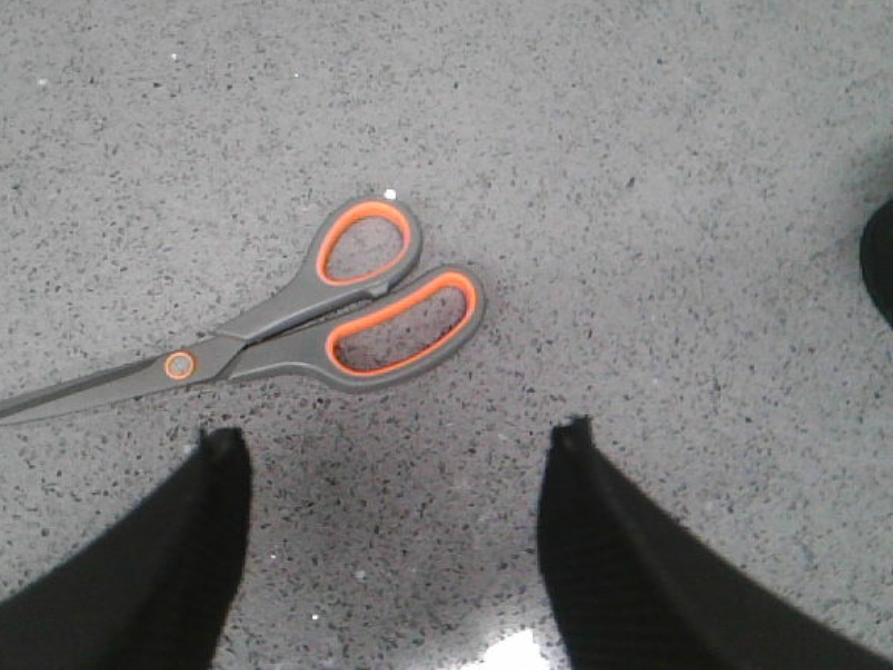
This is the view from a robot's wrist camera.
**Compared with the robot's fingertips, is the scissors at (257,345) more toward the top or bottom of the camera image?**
top

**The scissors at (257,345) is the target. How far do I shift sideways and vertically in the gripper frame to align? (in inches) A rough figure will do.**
2 to the left, then 2 down

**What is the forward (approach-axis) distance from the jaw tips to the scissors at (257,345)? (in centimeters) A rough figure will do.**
17

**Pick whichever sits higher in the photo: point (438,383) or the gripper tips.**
point (438,383)

